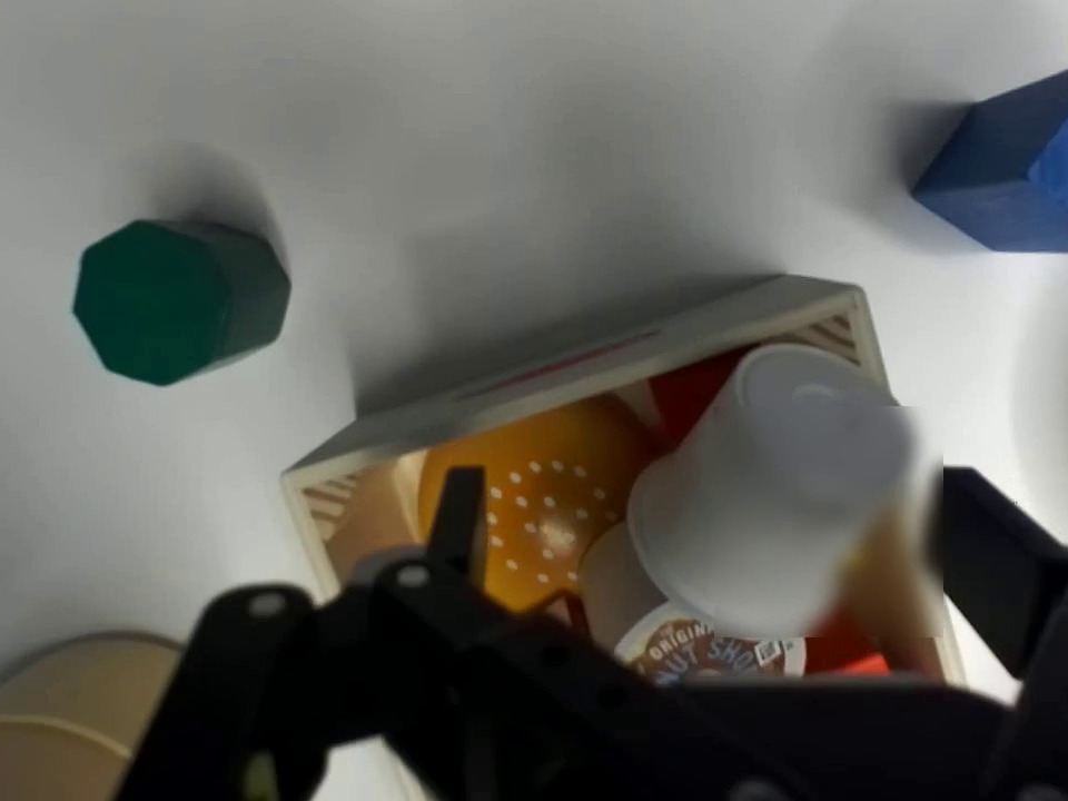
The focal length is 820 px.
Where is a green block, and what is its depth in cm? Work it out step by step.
Location: (184, 285)
Opposite edges: (152, 222), (209, 368)
Apparent span = sqrt((209 - 152)^2 + (368 - 222)^2) = 157 px
True span: about 3.5 cm
Distance from the camera = focal length * true span / apparent span = 820 * 3.5 / 157 = 18.3 cm
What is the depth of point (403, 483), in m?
0.237
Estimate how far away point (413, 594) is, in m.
0.111
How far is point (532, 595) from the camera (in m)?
0.219
